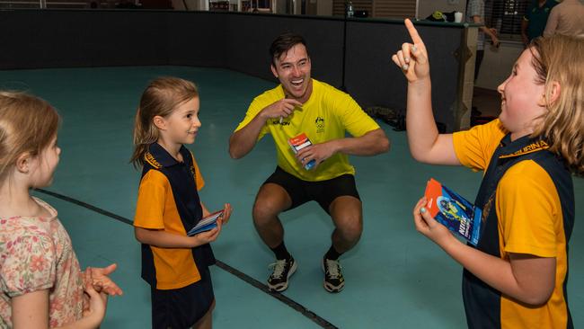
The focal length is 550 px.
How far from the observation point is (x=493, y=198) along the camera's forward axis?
156 centimetres

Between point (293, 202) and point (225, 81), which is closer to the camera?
point (293, 202)

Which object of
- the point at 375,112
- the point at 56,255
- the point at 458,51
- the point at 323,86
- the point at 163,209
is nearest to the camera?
the point at 56,255

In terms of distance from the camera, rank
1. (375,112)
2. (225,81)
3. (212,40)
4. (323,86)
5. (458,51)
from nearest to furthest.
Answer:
(323,86)
(458,51)
(375,112)
(225,81)
(212,40)

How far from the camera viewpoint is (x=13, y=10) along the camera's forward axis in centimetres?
1205

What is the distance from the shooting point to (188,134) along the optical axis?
7.47 feet

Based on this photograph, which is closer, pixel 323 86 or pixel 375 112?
pixel 323 86

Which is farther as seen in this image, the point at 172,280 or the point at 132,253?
the point at 132,253

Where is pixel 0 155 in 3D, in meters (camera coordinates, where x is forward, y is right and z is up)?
(1.35, -0.71, 0.02)

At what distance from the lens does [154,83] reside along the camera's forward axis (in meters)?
2.31

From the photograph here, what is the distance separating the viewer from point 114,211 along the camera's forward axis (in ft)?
14.3

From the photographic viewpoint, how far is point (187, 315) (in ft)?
7.64

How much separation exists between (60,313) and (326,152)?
1.75 metres

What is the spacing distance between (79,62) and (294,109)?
11.1m

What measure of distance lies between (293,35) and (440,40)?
4.07 metres

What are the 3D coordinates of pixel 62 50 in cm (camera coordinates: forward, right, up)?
(1273, -527, 261)

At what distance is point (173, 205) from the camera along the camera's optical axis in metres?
2.25

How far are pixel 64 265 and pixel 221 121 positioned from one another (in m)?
6.21

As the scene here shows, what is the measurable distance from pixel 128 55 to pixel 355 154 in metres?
11.3

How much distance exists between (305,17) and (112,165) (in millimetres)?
5419

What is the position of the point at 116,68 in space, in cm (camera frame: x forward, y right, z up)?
(1289, -409, 223)

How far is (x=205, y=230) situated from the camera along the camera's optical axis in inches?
87.3

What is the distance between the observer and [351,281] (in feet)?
11.0
